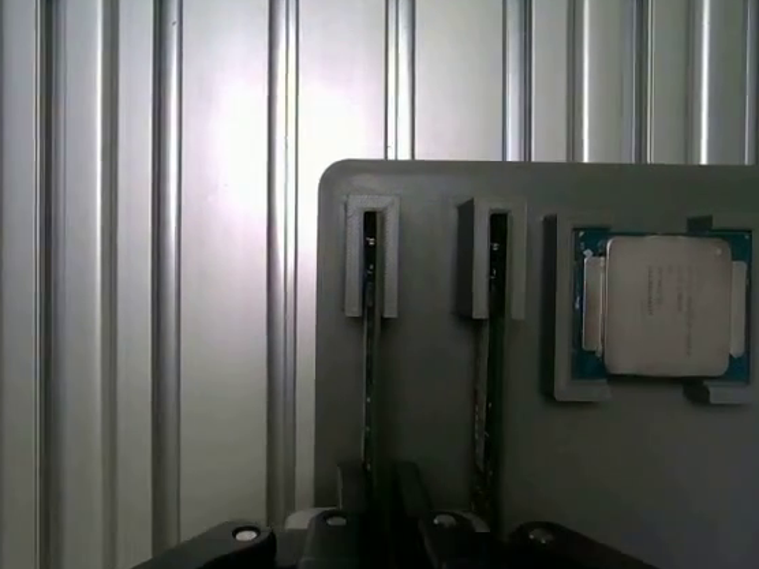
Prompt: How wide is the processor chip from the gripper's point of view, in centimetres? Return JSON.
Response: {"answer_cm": 3.8}

